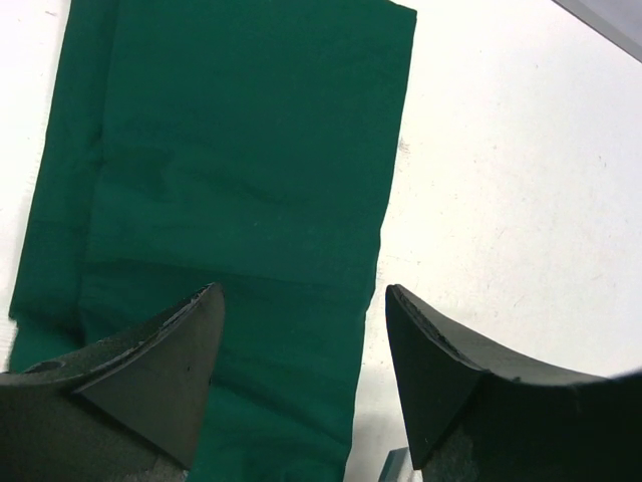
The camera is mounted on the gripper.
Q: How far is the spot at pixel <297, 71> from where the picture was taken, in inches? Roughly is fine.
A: about 15 in
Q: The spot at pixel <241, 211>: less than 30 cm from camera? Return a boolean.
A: false
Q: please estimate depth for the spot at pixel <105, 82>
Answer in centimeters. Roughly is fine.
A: about 32 cm
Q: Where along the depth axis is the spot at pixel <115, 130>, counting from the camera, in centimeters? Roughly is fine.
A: about 32 cm
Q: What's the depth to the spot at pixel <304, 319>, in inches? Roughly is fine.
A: about 16 in
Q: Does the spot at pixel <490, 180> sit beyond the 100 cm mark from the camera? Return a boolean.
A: false
